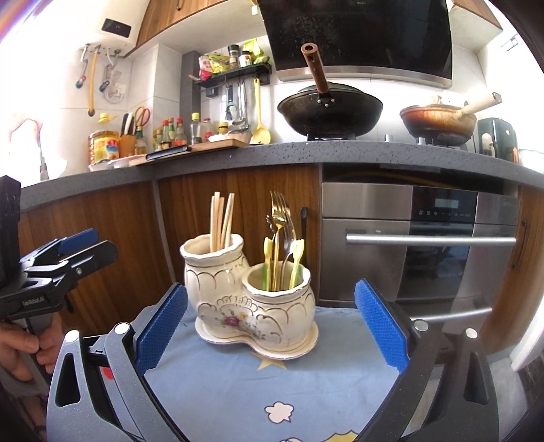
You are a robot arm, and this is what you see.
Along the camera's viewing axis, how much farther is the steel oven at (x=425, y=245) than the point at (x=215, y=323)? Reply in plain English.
The steel oven at (x=425, y=245) sits 9.5 centimeters further back.
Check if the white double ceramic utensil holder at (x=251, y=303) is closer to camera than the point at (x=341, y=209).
yes
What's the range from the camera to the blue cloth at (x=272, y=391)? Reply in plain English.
Estimated at 18.9 centimeters.
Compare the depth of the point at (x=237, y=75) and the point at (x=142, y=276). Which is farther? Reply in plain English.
The point at (x=237, y=75) is farther.
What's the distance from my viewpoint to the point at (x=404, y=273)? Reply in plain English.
It's 41.1 centimeters away.
